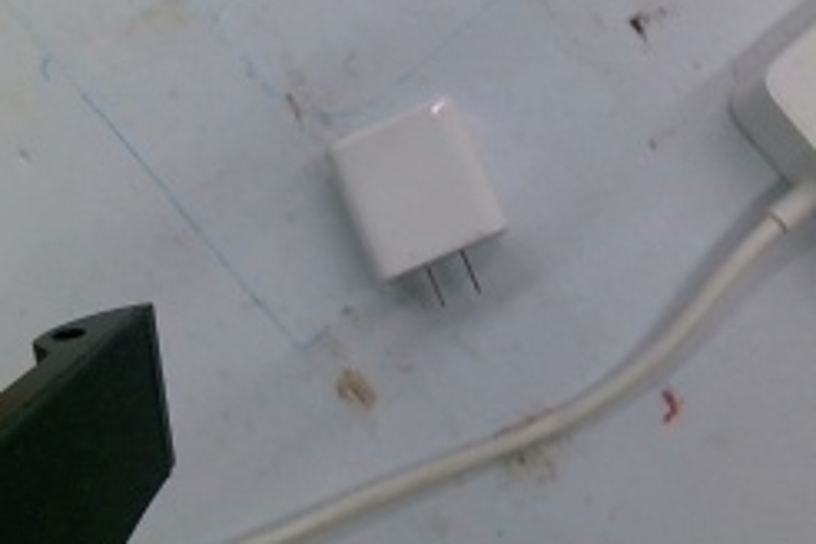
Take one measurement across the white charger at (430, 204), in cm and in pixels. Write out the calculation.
Actual size ≈ 4.5 cm
Edges: (359, 233), (488, 181)
Size in the image = √((488 - 359)² + (233 - 181)²) = 139 px
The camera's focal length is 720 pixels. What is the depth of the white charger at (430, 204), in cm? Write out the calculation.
Distance from the camera = focal length · actual size / size in the image = 720 · 4.5 / 139 = 23.3 cm
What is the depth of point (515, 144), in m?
0.257
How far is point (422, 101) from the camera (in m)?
0.259
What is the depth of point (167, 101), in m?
0.263
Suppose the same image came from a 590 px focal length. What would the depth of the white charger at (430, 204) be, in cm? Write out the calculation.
Distance from the camera = focal length · actual size / size in the image = 590 · 4.5 / 139 = 19.1 cm
